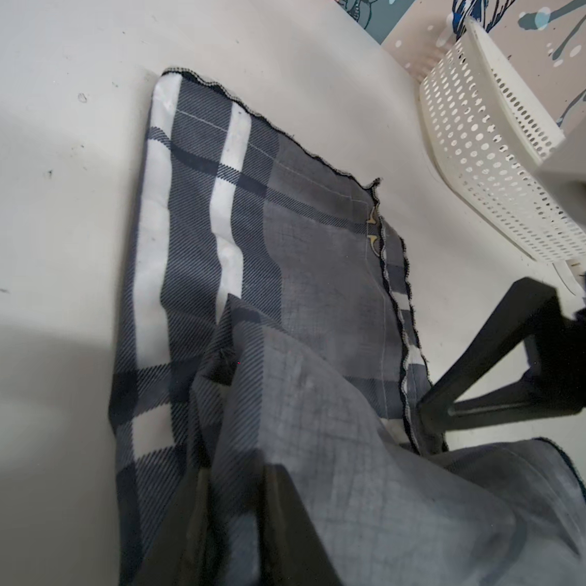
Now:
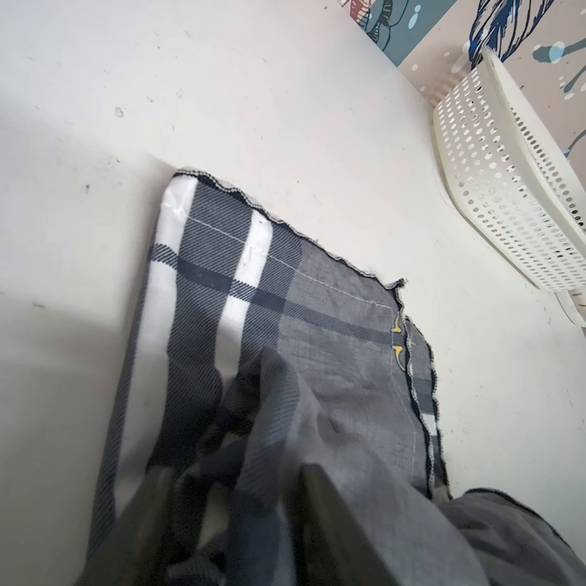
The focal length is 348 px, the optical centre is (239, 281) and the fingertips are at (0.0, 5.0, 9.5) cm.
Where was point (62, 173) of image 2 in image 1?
[26, 159]
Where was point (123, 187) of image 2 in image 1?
[90, 171]
